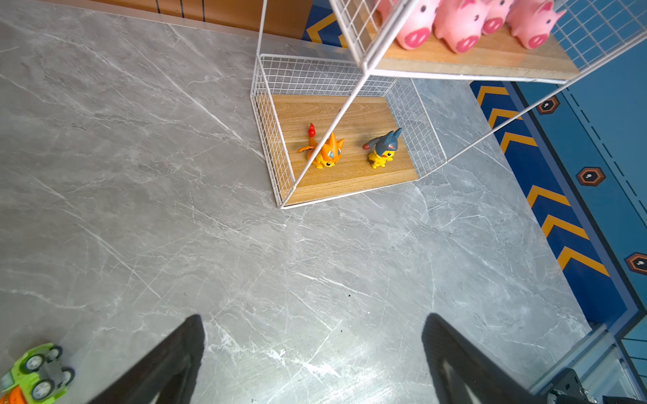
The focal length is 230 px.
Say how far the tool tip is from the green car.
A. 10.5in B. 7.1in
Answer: A
